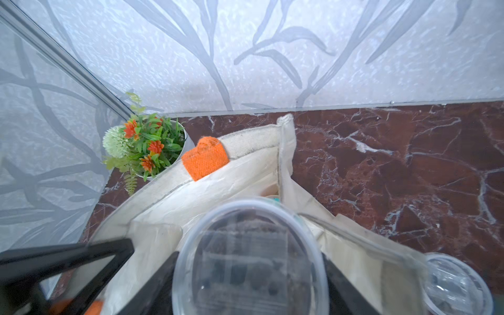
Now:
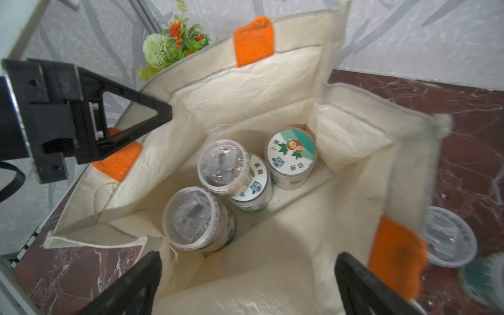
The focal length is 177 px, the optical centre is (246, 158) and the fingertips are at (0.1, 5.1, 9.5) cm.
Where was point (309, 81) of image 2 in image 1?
[275, 166]
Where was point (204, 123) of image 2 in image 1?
[176, 223]
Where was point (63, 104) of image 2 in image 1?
out of view
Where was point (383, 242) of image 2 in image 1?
out of view
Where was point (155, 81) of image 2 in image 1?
[106, 224]
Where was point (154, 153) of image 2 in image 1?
[120, 297]
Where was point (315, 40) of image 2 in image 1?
[268, 143]
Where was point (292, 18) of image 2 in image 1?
[238, 134]
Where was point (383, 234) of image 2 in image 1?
out of view
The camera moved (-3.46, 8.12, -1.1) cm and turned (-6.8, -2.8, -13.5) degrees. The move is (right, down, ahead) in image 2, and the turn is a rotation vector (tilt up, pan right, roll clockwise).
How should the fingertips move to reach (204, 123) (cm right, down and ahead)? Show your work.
Same point in image 1: (176, 223)
Lens distortion: small, but non-square pixels can throw off triangulation
Depth ~ 25.3 cm
Right of the camera ~ -5.9 cm
Down from the camera ~ -4.6 cm
From the fingertips = (right, down, depth) - fingertips = (-5.9, -4.6, 25.3) - (0.1, 5.1, 9.5) = (-6.0, -9.7, 15.8) cm
Between the fingers? no
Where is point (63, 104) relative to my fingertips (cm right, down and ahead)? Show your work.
Same point in image 1: out of view, so can't triangulate
Depth ~ 10.7 cm
Right of the camera ~ -11.1 cm
Down from the camera ~ -3.1 cm
From the fingertips = (right, down, depth) - fingertips = (-11.1, -3.1, 10.7) - (0.1, 5.1, 9.5) = (-11.2, -8.2, 1.2) cm
Between the fingers? no
